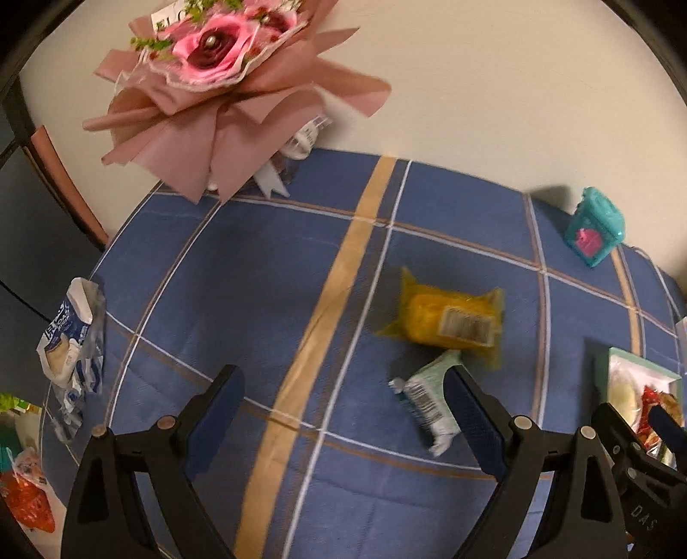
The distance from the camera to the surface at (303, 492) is seven inches.
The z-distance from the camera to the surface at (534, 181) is twelve inches.
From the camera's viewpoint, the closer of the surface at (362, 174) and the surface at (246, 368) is the surface at (246, 368).
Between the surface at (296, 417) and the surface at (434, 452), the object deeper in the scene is the surface at (296, 417).
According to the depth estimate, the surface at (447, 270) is ten inches from the camera.
